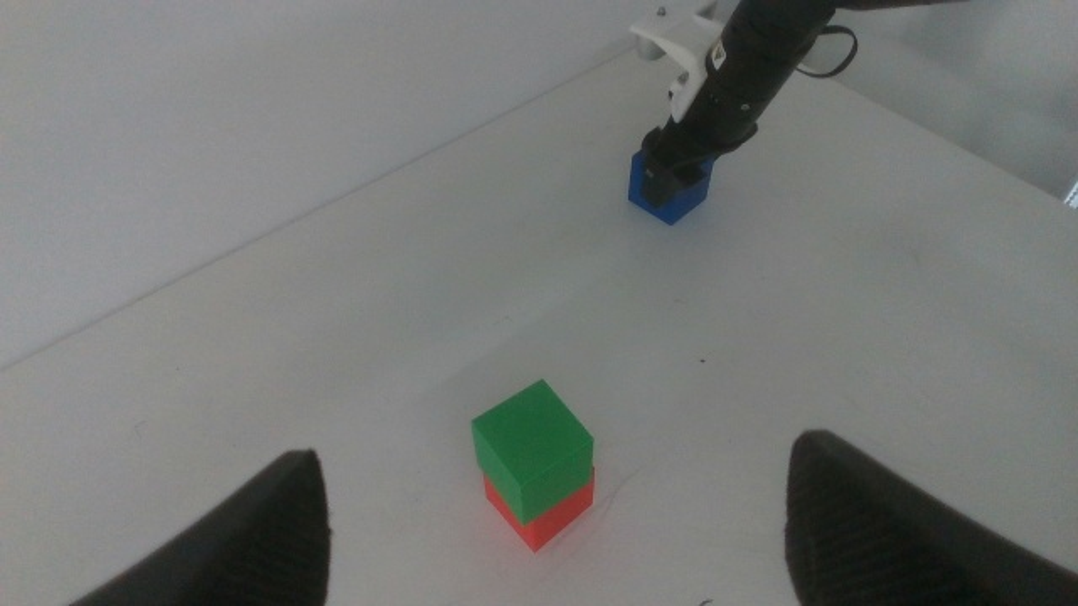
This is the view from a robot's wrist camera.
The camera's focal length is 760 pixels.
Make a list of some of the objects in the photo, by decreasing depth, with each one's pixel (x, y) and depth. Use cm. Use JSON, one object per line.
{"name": "red cube", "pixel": [544, 527], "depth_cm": 46.3}
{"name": "green cube", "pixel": [534, 451], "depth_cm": 41.4}

